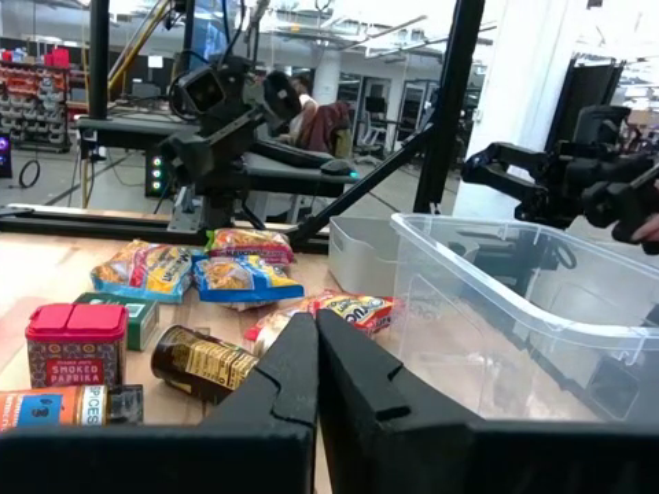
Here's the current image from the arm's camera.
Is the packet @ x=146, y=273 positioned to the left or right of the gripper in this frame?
left
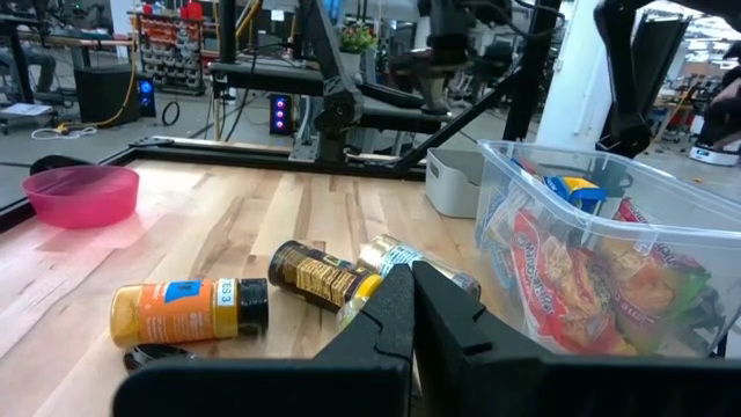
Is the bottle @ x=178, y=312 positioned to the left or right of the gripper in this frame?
left
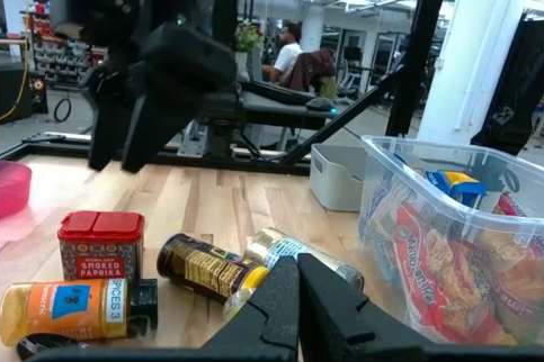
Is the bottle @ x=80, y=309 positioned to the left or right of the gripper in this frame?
left
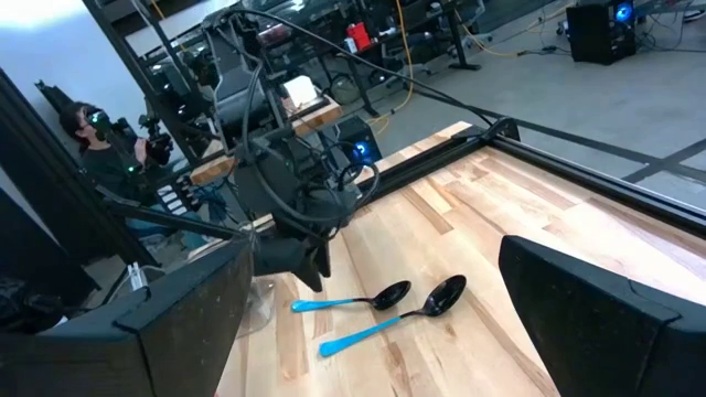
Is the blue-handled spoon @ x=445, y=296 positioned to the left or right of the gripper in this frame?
right
